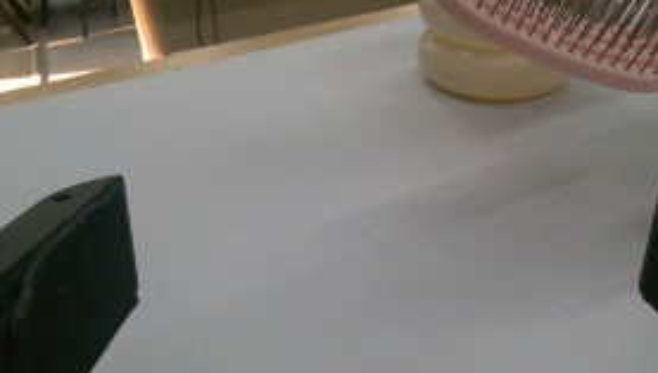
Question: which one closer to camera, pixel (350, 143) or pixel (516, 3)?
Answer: pixel (516, 3)

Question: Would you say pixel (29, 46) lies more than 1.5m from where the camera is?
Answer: yes

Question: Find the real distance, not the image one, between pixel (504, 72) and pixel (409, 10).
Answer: roughly 0.301m

